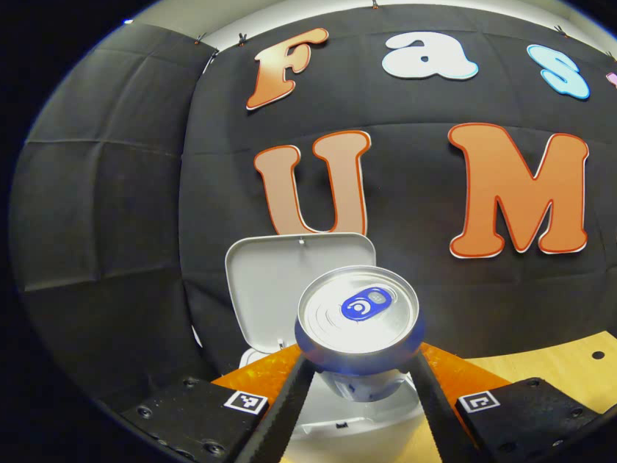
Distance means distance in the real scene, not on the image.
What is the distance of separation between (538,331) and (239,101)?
1137 millimetres

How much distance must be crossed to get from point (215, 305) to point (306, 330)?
72.3 cm

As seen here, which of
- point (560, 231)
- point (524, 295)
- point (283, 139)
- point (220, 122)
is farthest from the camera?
point (220, 122)

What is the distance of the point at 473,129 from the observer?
1.097 ft

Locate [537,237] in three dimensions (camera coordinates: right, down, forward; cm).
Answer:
(44.7, 1.6, 30.1)

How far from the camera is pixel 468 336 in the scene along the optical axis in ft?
1.384

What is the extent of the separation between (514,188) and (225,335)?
93.7 cm

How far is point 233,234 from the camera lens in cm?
66.1

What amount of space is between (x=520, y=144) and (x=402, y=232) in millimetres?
334

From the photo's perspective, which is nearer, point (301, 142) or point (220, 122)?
point (301, 142)

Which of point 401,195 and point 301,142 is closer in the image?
point 401,195

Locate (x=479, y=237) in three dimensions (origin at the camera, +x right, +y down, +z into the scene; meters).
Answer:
(0.333, 0.013, 0.374)

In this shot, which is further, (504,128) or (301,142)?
(301,142)

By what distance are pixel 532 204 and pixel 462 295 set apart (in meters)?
0.276

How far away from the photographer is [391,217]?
453 millimetres

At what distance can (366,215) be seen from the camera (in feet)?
1.551

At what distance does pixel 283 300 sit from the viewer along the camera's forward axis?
310 millimetres

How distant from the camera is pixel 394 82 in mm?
399

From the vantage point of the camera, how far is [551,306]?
283mm

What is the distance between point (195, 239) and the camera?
0.715 metres

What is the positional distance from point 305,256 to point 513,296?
18.42 inches

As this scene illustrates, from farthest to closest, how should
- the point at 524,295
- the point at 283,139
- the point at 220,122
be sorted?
the point at 220,122, the point at 283,139, the point at 524,295

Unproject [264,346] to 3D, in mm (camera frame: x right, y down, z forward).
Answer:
(-74, 191, 309)
